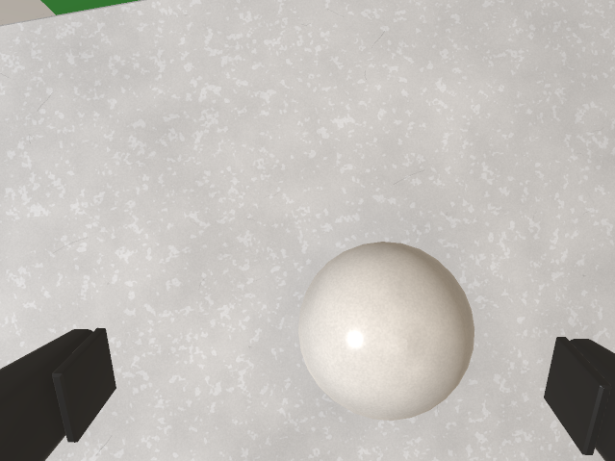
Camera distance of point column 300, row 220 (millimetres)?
That's 203 millimetres.
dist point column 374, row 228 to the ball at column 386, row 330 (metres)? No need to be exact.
About 0.08 metres apart.
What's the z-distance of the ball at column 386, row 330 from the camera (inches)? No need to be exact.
The camera is 5 inches from the ball at column 386, row 330.
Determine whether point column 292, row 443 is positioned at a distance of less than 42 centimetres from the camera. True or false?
true
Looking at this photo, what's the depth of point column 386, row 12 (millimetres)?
Looks like 210 millimetres.
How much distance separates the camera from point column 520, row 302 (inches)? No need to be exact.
Estimated at 8 inches.
